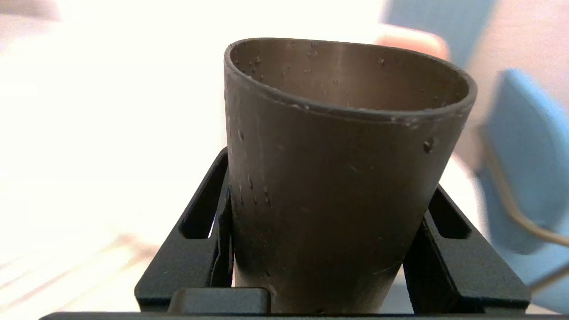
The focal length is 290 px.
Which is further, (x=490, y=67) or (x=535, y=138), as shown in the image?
(x=490, y=67)

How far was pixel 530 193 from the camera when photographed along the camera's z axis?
61.1 centimetres

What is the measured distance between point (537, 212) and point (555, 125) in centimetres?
18.0

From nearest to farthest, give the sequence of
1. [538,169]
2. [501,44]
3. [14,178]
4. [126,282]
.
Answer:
[126,282] → [14,178] → [538,169] → [501,44]

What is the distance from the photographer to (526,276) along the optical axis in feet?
2.229

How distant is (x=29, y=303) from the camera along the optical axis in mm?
202

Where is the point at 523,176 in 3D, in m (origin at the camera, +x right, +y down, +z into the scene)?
(0.530, 0.031, 0.638)

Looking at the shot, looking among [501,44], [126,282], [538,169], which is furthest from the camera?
[501,44]

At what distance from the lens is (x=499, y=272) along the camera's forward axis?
2.72 inches

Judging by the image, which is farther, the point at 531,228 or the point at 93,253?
the point at 531,228

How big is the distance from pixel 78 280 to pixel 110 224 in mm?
59

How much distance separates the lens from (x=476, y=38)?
971 mm

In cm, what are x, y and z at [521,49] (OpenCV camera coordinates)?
(77.6, -37.3, 94.6)

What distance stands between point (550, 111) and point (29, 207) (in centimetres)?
85.6

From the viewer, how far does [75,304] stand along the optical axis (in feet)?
0.669

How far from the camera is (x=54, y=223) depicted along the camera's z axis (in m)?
0.262

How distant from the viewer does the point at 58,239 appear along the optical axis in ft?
0.813

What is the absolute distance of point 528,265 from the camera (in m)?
0.673

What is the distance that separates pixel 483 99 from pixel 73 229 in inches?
49.03

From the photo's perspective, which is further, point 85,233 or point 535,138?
point 535,138

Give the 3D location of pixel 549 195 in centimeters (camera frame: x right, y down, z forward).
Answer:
(51.9, 6.5, 56.4)

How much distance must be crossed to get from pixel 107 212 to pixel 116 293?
9.4cm
